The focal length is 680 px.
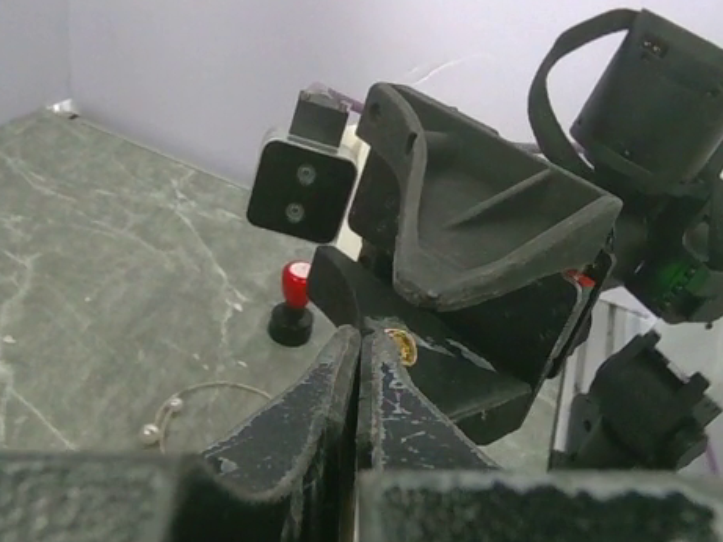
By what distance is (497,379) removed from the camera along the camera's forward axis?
0.703ft

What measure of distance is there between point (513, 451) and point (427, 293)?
477 mm

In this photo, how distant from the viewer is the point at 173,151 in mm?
908

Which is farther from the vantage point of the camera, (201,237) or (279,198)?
(201,237)

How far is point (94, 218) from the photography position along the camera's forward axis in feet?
2.344

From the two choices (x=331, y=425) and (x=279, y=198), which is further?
(x=279, y=198)

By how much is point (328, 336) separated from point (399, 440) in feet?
1.860

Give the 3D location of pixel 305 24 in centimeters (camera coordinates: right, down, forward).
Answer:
(-6.3, -27.7, 76.0)

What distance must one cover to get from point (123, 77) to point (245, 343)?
456mm

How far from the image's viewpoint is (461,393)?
19.7 centimetres

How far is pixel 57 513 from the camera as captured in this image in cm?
3.4

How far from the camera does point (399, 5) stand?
0.713 metres

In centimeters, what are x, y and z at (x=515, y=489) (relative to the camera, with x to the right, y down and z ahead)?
(0.8, 1.1, 3.4)

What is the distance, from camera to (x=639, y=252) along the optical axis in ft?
0.985

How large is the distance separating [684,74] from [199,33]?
674 mm

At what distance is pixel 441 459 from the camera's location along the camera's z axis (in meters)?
0.081

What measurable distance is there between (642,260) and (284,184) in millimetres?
168

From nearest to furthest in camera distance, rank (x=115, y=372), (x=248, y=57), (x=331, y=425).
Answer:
(x=331, y=425) → (x=115, y=372) → (x=248, y=57)

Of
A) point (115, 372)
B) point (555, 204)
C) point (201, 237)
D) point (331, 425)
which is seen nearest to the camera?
point (331, 425)

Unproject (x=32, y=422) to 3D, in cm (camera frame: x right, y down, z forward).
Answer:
(-24.0, 11.1, 50.4)

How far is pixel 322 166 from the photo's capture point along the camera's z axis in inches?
11.20

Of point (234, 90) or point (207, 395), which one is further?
point (234, 90)

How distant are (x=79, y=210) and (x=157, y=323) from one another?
190mm
